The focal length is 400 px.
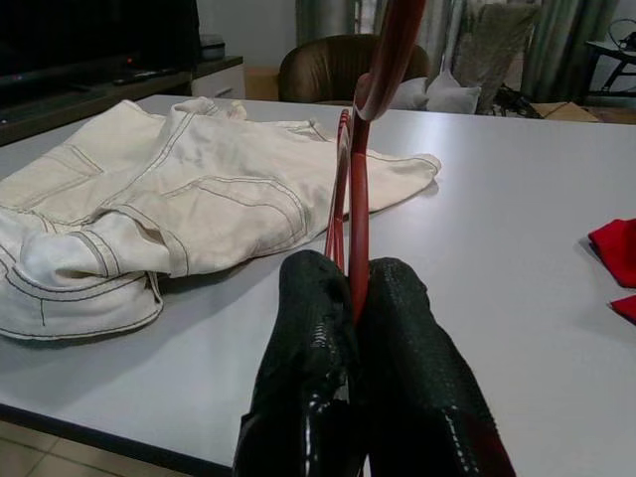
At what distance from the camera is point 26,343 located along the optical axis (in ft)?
0.80

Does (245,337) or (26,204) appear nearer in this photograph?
(245,337)

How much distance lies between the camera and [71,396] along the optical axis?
21.5cm

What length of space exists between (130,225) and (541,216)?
36.6 cm

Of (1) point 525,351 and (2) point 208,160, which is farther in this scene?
(2) point 208,160

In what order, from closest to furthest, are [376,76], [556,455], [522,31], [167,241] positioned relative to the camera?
[376,76] < [556,455] < [167,241] < [522,31]

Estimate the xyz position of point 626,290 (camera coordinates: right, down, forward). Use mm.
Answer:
(229, 39, 294)

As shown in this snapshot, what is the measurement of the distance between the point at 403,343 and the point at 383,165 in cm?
43.2

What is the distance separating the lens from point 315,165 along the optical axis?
0.45 meters

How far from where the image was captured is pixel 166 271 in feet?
0.82

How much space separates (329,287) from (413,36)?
0.05 meters

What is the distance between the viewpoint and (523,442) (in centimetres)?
19.3

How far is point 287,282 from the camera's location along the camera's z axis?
83 millimetres

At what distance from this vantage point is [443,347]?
0.218 ft

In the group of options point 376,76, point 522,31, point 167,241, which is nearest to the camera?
point 376,76

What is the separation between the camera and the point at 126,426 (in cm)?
20.0

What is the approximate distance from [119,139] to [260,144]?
0.22m

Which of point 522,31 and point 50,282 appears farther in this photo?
point 522,31

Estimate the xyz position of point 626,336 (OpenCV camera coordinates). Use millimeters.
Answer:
(198, 62, 255)

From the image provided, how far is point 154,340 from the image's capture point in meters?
0.25

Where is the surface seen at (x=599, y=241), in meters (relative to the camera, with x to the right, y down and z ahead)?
(0.238, 0.004, 0.335)

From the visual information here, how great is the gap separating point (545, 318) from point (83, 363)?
289mm

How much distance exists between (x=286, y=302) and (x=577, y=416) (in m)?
0.21
